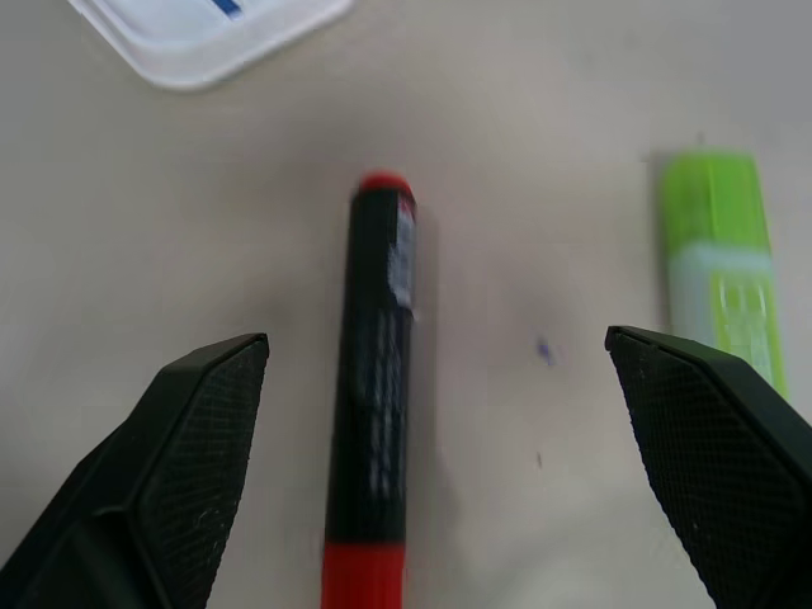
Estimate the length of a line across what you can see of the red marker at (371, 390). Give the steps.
Real span ≈ 1.9 cm
Opposite edges: (336, 389), (408, 392)
Span in the image = √((408 − 336)² + (392 − 389)²) = 72 px
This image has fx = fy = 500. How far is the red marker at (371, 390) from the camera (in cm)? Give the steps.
Distance from the camera = focal length × real span / span in the image = 500 × 1.9 / 72 = 13.2 cm
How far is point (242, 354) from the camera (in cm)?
8.8
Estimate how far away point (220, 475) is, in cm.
7.5
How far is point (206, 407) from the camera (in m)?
0.071
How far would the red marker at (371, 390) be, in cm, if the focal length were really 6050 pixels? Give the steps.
Distance from the camera = focal length × real span / span in the image = 6050 × 1.9 / 72 = 159.7 cm
